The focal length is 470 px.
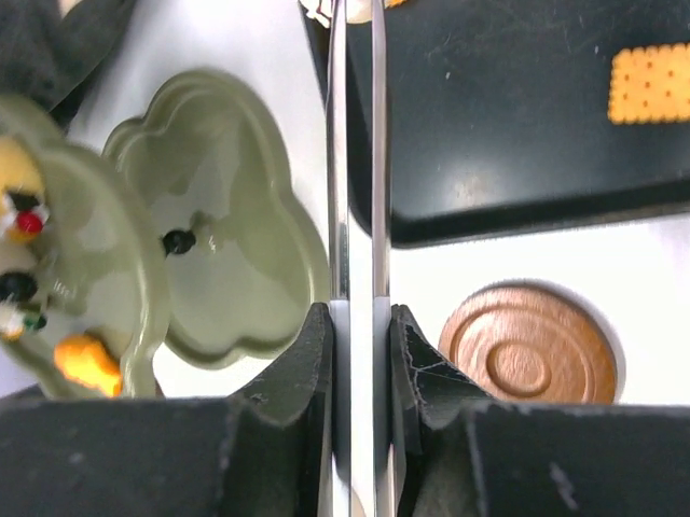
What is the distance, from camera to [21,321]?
0.331 m

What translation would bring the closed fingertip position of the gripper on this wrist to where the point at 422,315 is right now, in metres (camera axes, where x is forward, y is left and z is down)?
(0.176, -0.048, 0.022)

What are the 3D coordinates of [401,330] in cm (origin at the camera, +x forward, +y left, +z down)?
(11.4, -1.4, 1.8)

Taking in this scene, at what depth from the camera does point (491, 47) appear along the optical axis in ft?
0.834

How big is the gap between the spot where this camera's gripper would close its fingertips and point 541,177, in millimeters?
162

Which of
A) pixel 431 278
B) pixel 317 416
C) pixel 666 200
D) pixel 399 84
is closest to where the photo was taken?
pixel 317 416

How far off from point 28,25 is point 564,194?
0.369 m

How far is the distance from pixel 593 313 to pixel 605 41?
14.5 cm

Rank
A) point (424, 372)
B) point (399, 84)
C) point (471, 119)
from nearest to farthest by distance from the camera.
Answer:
point (424, 372), point (471, 119), point (399, 84)

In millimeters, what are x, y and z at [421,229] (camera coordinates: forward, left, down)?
(299, -50, -19)

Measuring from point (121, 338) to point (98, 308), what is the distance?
27 millimetres

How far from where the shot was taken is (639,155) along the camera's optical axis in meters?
0.226

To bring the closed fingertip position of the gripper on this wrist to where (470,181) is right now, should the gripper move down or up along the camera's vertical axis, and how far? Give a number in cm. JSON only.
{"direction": "up", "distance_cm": 6.4}

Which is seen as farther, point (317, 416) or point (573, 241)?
point (573, 241)

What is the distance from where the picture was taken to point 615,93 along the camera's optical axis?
0.718ft

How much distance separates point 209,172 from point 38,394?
1.415ft

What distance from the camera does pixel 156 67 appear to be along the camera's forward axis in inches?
16.41

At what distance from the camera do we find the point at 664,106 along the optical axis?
0.685ft

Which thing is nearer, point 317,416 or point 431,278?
point 317,416

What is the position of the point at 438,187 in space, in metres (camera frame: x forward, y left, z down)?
(0.293, -0.060, -0.045)

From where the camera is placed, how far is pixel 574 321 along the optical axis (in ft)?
0.846

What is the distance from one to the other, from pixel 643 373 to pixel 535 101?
16.3 cm

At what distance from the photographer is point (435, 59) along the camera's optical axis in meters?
0.274

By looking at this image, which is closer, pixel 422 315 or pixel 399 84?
pixel 399 84

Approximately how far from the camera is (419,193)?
0.301 metres

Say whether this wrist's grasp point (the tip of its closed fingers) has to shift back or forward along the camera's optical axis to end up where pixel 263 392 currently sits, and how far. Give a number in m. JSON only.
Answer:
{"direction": "back", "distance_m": 0.070}

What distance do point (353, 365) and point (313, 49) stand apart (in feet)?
0.799
